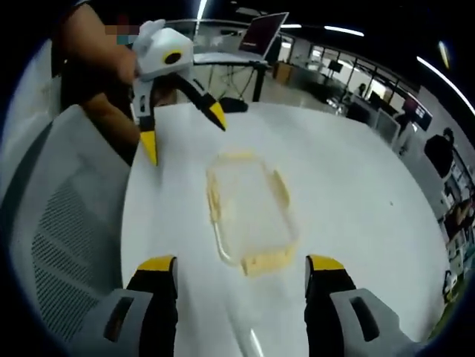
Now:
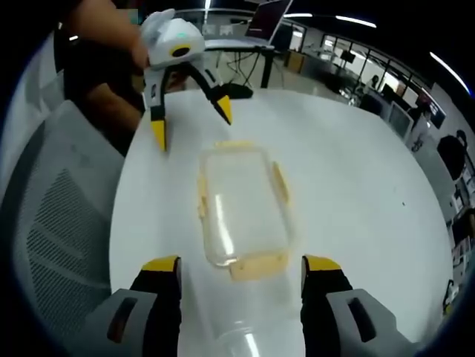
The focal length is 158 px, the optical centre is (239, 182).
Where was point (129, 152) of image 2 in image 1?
[134, 162]
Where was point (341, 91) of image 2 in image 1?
[328, 101]
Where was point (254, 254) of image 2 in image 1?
[264, 251]
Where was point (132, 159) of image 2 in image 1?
[138, 169]
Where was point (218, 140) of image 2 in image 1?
[221, 152]
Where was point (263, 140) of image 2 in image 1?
[261, 151]
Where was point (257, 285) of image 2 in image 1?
[268, 279]
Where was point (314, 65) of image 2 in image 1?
[302, 75]
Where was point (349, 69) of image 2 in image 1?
[336, 78]
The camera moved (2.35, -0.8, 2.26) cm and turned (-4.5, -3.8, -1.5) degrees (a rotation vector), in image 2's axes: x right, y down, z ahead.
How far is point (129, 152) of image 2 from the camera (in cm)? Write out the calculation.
Match in image 1: (134, 162)
Lens distortion: too large to triangulate
Estimated depth ≈ 23.7 cm
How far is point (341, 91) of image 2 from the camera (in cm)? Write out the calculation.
Match in image 1: (328, 101)
Lens distortion: too large to triangulate
Estimated depth ≈ 334.5 cm
